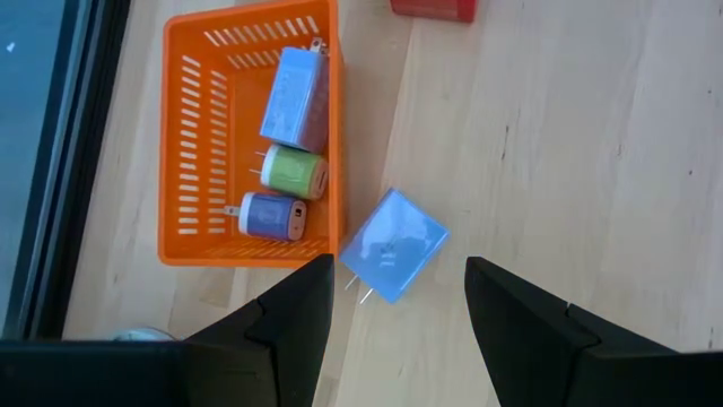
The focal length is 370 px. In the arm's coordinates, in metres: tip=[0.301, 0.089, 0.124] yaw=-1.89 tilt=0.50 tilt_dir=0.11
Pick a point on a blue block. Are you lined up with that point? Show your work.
Blue block: pixel (400, 237)
Going straight down, the gripper lands at: (424, 258)
Gap right in the picture ≈ -0.015 m
Gap up in the picture ≈ 0.012 m
Picture right, in the arm's axes = (cos(yaw), sin(yaw)) = (cos(-1.89), sin(-1.89)) = (-0.314, -0.949)
Picture up, in the arm's axes = (-sin(yaw), cos(yaw)) = (0.949, -0.314)
Move = gap right × picture right + gap up × picture up = -0.015 × (-0.314, -0.949) + 0.012 × (0.949, -0.314) = (0.016, 0.010) m
Goal = tip + move = (0.301, 0.089) + (0.016, 0.010) = (0.317, 0.099) m
Length of the move = √(0.016² + 0.010²) = 0.019 m
Lined up (within 0.02 m)? 0.019 < 0.02, so yes
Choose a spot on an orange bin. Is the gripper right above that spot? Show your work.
Orange bin: pixel (224, 44)
Going straight down, the gripper lands at: (424, 258)
Gap right in the picture ≈ -0.129 m
Gap up in the picture ≈ 0.143 m
Picture right, in the arm's axes = (cos(yaw), sin(yaw)) = (cos(-1.89), sin(-1.89)) = (-0.314, -0.949)
Picture up, in the arm's axes = (-sin(yaw), cos(yaw)) = (0.949, -0.314)
Move = gap right × picture right + gap up × picture up = -0.129 × (-0.314, -0.949) + 0.143 × (0.949, -0.314) = (0.176, 0.078) m
Goal = tip + move = (0.301, 0.089) + (0.176, 0.078) = (0.477, 0.167) m
Length of the move = √(0.176² + 0.078²) = 0.193 m
Lined up (within 0.02 m)? 0.193 ≥ 0.02, so no
